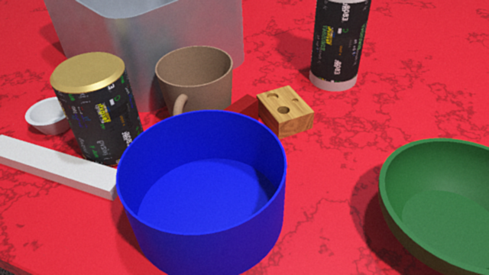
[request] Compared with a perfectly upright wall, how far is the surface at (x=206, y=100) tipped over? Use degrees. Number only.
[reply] 5
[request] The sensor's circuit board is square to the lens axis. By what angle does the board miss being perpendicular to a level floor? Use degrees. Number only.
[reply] 42
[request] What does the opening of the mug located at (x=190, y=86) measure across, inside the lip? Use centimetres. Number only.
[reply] 9
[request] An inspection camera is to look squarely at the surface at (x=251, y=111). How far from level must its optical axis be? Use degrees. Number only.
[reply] 0
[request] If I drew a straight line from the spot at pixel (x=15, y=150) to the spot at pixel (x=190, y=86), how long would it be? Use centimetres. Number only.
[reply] 22
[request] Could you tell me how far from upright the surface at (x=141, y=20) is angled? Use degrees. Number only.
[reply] 0
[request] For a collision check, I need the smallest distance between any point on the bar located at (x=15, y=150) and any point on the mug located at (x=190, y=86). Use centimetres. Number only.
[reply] 7
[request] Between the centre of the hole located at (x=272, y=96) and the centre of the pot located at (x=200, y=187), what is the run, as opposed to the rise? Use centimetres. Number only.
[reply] 17
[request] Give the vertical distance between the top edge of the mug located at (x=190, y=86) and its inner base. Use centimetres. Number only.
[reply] 7
